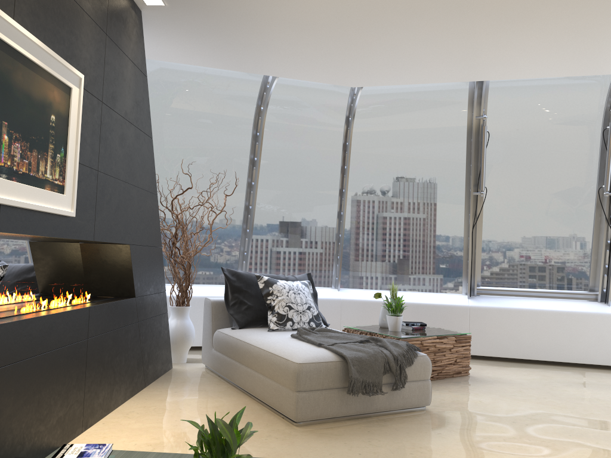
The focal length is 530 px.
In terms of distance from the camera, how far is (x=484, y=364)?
5965 millimetres

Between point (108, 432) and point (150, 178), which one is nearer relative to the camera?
point (108, 432)

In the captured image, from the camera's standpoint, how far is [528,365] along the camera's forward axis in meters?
5.96

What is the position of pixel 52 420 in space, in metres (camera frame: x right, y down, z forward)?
(-1.35, 1.02, 2.82)

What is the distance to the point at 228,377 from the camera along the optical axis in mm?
4541

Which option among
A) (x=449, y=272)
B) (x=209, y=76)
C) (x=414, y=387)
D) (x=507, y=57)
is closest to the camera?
(x=414, y=387)

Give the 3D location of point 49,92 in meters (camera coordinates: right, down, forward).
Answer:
(-1.29, -0.69, 2.66)

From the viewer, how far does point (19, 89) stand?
94.4 inches

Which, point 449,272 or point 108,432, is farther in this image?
point 449,272

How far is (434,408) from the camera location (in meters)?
4.04

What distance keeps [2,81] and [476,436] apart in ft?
10.8

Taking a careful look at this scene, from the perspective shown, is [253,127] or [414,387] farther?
[253,127]

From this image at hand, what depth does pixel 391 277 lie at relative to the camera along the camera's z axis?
6.98 metres

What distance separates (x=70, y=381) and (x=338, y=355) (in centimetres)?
171

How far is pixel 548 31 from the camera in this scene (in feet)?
13.2

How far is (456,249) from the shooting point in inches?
263

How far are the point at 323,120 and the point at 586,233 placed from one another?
3409 millimetres

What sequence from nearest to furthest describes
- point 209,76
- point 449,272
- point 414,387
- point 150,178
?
point 414,387, point 150,178, point 209,76, point 449,272

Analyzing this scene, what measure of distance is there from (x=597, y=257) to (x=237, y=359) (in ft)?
14.7

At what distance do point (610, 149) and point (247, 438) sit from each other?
5.42m

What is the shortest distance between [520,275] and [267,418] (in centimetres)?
420

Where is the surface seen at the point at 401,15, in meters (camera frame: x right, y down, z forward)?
(0.70, -1.56, 3.87)

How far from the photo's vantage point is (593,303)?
6.16 meters
